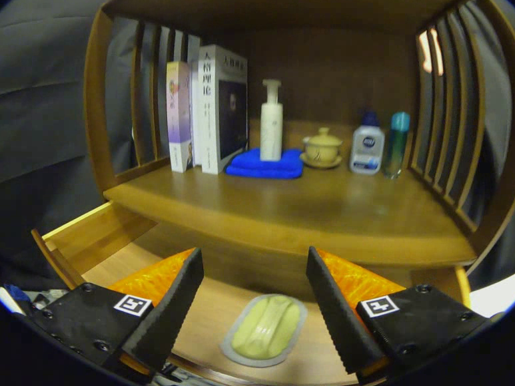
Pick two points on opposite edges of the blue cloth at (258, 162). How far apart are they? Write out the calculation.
Physical size ≈ 12.9 cm
Endpoints: (231, 162), (303, 164)
Size in pixels = sqrt((303 - 231)^2 + (164 - 162)^2) = 72 px
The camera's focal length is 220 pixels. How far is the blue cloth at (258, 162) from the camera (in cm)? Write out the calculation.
Depth = focal length * physical size / size in pixels = 220 * 12.9 / 72 = 39.4 cm
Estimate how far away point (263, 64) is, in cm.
47.6
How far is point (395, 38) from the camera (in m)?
0.346
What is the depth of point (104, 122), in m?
0.281
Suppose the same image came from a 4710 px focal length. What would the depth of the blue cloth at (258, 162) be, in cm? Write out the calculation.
Depth = focal length * physical size / size in pixels = 4710 * 12.9 / 72 = 843.9 cm
